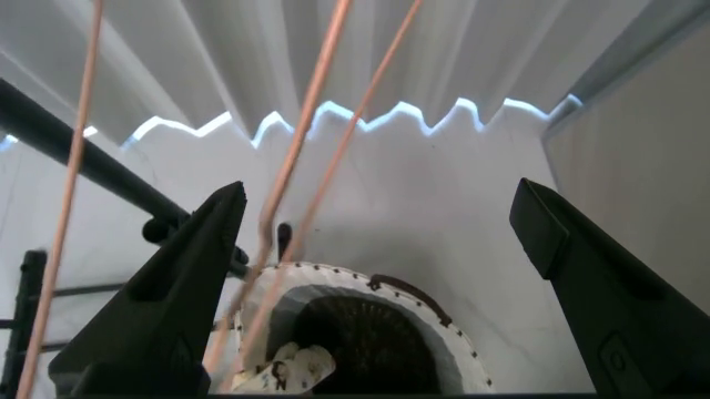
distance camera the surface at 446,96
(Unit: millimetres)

1083

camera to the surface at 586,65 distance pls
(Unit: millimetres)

1008

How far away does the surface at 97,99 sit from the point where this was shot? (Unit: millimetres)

990

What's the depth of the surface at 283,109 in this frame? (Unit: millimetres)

1093

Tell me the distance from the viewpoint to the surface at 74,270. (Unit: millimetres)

1038

